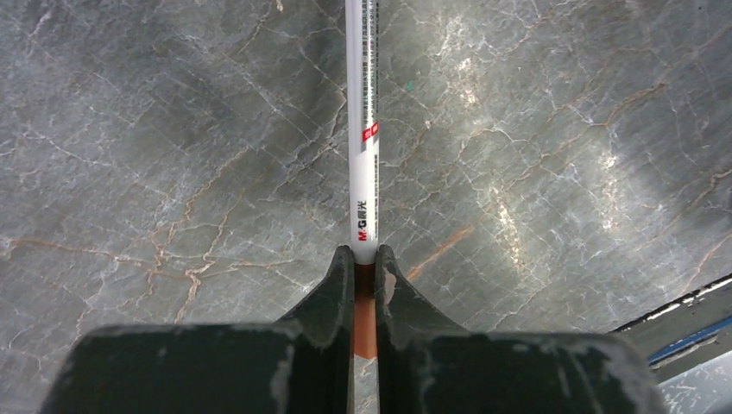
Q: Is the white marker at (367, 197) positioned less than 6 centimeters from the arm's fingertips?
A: Yes
